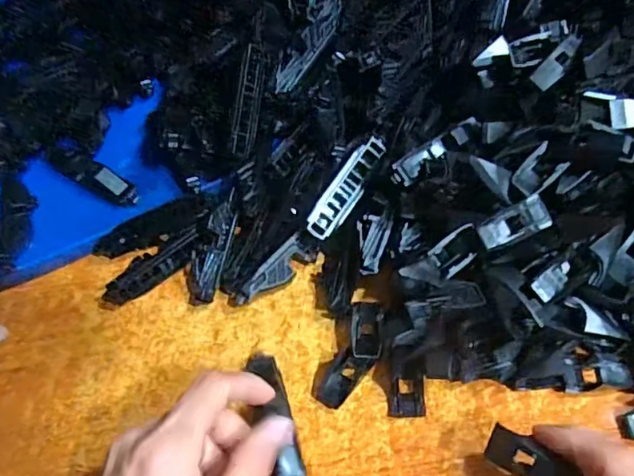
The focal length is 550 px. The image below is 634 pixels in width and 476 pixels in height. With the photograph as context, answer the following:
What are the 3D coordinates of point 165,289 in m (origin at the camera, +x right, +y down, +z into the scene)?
(-0.098, 0.033, 0.364)

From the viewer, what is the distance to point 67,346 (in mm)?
347

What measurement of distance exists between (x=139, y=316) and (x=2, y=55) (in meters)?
0.258

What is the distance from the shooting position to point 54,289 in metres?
0.376

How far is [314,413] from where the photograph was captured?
308 millimetres

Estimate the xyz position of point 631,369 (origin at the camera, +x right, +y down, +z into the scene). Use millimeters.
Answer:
(173, 72, 290)

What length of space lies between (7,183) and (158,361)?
6.52 inches

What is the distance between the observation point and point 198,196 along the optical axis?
372mm

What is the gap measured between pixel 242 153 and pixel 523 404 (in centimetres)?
23.1

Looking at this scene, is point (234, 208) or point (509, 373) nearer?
point (509, 373)

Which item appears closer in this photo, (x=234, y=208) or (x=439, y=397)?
(x=439, y=397)

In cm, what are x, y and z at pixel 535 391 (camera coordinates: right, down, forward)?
(12.1, 8.5, 29.6)

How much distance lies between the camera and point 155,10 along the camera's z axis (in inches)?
18.53

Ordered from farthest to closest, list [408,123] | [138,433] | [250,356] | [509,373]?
[408,123], [250,356], [509,373], [138,433]

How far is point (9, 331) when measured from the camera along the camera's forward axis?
0.357 meters

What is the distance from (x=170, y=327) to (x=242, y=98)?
0.155 metres

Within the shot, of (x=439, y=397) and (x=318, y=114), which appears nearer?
(x=439, y=397)

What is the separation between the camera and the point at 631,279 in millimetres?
284

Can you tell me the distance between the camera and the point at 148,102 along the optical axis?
16.56 inches

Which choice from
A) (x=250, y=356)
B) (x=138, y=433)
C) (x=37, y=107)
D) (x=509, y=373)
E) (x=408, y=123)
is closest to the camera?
(x=138, y=433)

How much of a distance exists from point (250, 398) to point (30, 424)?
0.142m

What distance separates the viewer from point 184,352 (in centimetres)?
33.8

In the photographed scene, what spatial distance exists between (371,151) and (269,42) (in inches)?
4.11
